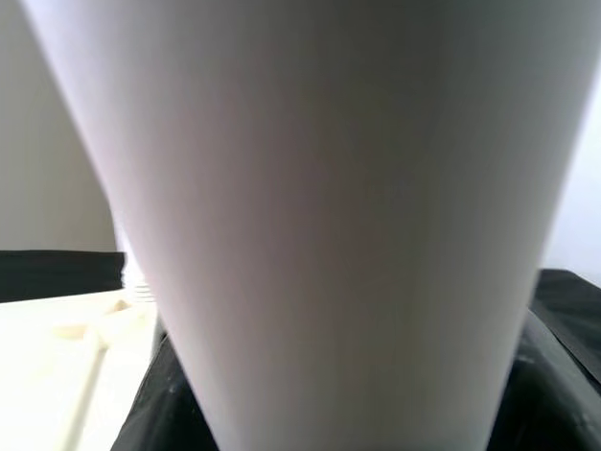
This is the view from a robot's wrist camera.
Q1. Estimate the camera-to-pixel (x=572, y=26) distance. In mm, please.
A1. ~43 mm

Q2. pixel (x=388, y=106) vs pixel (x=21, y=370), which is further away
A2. pixel (x=21, y=370)

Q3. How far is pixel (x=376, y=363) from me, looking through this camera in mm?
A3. ~57 mm

